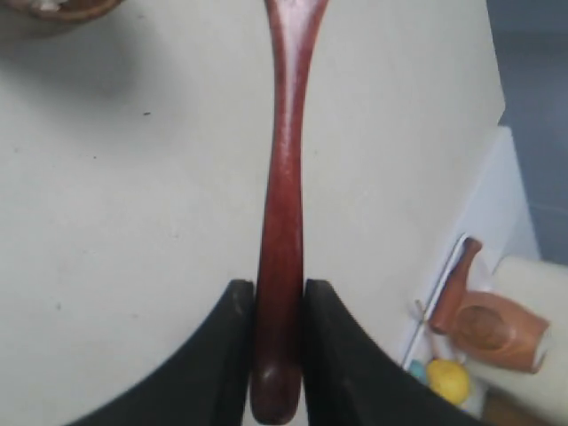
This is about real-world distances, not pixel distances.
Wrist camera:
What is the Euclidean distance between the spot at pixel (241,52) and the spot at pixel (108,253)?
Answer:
About 0.155 metres.
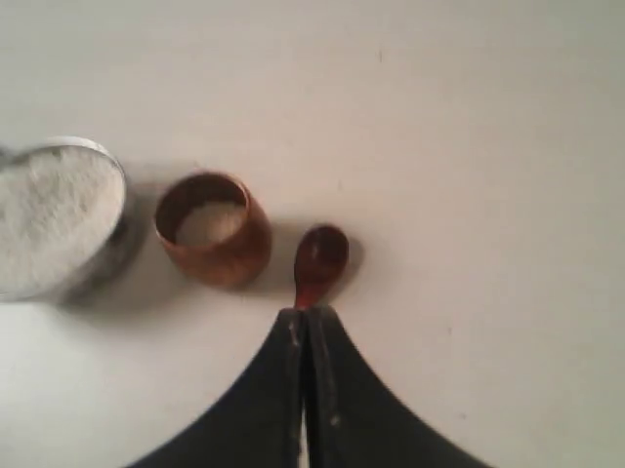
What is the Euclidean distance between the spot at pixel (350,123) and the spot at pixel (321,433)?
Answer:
About 0.394 metres.
